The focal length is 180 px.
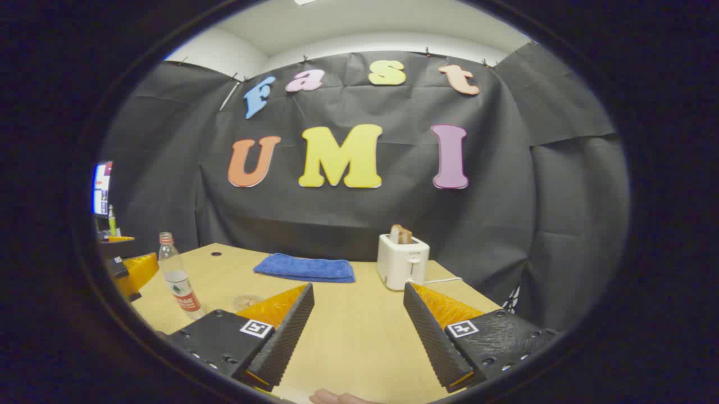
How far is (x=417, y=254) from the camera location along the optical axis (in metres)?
0.47

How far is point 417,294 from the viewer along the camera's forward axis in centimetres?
11.8

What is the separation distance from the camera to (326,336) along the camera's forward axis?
269mm

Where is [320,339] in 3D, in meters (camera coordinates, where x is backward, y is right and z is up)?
(-0.256, -0.081, -0.302)

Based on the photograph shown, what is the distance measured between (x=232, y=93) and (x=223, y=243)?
3.835 feet

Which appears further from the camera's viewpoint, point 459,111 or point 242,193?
point 242,193

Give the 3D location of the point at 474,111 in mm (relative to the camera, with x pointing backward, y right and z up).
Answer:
(-571, 491, 466)

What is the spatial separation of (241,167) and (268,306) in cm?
91.6

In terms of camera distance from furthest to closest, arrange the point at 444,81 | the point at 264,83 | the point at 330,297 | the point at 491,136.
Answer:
the point at 264,83 → the point at 444,81 → the point at 491,136 → the point at 330,297

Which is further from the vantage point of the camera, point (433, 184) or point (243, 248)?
point (243, 248)

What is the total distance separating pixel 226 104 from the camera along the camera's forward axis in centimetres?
79.0

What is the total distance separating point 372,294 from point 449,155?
61.6 cm

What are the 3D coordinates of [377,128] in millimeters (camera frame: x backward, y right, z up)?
(-702, 66, 372)

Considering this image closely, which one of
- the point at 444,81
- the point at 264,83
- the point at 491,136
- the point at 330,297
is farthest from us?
the point at 264,83

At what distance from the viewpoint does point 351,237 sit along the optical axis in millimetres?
724

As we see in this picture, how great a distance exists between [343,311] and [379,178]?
0.54 m

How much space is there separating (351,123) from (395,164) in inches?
11.38

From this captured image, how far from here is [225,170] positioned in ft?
2.51

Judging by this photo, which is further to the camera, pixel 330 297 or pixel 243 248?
pixel 243 248

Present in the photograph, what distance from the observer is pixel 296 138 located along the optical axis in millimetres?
761

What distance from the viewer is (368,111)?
0.72m

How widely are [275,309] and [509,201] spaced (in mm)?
776

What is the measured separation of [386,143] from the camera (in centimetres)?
69.4
